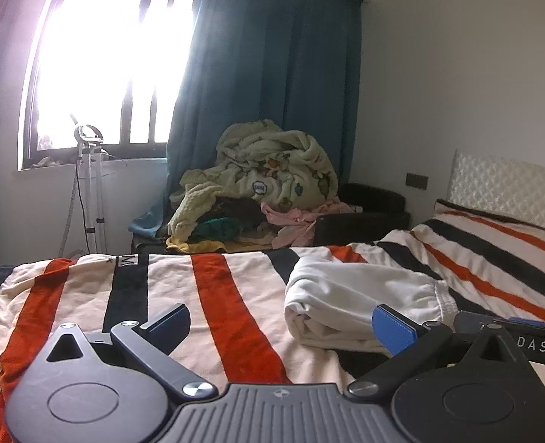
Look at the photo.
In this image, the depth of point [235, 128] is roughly 1.76m.
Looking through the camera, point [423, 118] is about 1.59m away.
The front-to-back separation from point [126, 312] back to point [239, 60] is 1.16m.
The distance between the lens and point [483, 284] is 0.73m.
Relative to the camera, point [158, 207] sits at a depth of 1.63m.
